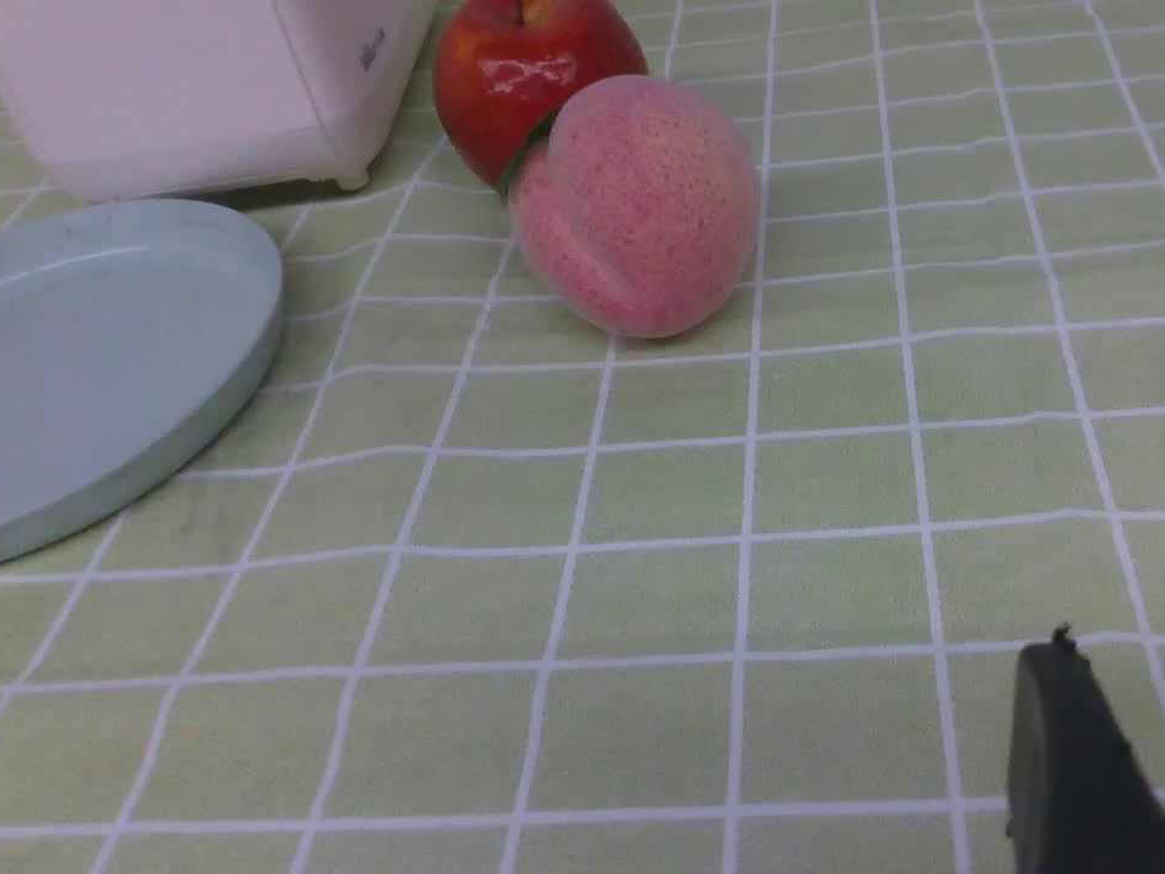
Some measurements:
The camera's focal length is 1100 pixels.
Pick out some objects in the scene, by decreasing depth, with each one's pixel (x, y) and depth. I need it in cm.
1. red apple: [501, 68], 39.0 cm
2. pink peach: [640, 203], 32.7 cm

